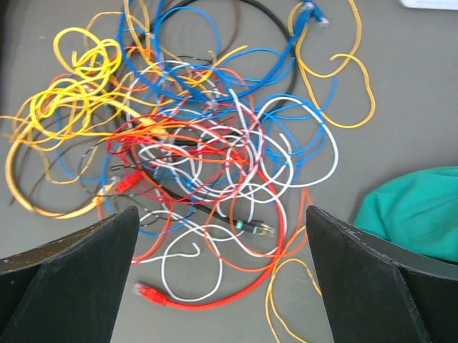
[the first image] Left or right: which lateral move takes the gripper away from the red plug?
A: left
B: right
B: right
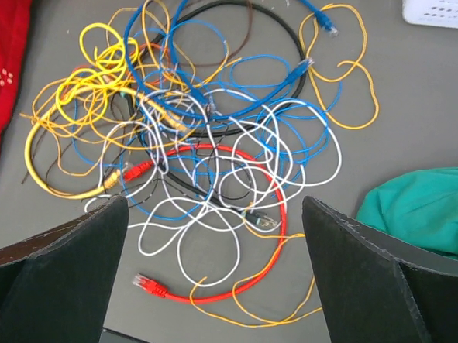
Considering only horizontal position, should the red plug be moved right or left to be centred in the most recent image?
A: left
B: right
B: right
